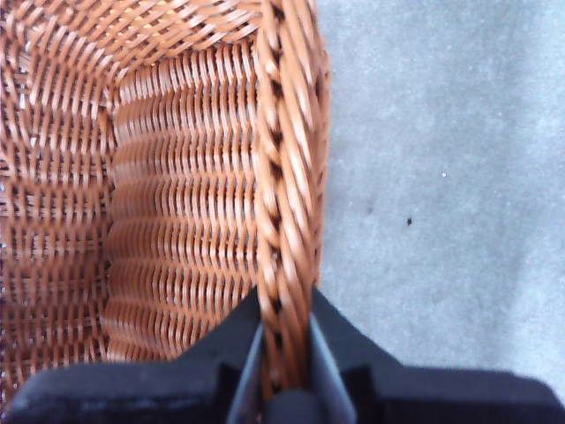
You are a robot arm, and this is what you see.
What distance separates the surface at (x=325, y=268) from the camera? 24.8 cm
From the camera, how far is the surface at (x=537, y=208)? 20.4 cm
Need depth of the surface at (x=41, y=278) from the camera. 23.0 cm
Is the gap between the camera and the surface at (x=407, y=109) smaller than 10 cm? nope
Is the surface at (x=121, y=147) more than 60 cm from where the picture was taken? nope
